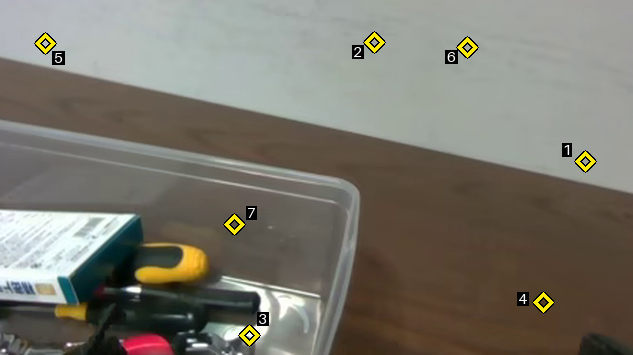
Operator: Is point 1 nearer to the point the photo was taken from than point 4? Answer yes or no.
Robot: no
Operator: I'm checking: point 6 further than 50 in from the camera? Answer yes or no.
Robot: no
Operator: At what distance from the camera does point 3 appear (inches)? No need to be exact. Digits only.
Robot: 12
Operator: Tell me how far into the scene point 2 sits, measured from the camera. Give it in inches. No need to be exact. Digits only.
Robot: 22
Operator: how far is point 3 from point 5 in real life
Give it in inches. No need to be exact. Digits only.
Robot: 25
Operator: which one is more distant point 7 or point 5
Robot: point 5
